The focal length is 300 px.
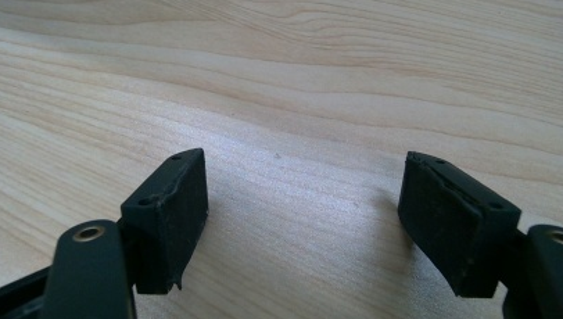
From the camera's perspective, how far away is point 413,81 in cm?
13.4

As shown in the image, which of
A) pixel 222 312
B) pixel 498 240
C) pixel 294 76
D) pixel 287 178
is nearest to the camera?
pixel 498 240

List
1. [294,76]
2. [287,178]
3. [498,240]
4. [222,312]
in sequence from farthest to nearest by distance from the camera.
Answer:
[294,76], [287,178], [222,312], [498,240]

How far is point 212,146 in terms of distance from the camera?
0.116 metres

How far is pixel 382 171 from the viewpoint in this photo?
112 millimetres

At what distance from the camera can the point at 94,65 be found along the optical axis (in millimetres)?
135

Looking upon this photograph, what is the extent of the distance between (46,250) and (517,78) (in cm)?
20.0

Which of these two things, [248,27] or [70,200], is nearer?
[70,200]

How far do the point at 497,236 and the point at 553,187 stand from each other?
2.88 inches

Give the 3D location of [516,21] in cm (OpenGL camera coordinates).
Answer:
(12.1, 7.1, -15.6)

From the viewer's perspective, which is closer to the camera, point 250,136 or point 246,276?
point 246,276

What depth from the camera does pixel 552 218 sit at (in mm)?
106

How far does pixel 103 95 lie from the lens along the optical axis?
0.127 m

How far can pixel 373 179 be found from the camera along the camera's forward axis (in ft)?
0.363

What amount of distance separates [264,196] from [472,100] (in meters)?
0.099

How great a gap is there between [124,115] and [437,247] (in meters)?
0.121

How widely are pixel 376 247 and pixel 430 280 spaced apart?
1.9 cm

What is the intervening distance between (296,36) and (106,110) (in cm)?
9.2

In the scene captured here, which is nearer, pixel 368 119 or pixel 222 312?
pixel 222 312

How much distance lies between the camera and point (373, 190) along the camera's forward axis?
108 mm

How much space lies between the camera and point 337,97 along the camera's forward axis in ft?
0.422

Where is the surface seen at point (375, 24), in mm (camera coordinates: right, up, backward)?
(47, 68, -152)

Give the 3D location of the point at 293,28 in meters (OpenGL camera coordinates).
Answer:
(0.006, 0.065, -0.149)
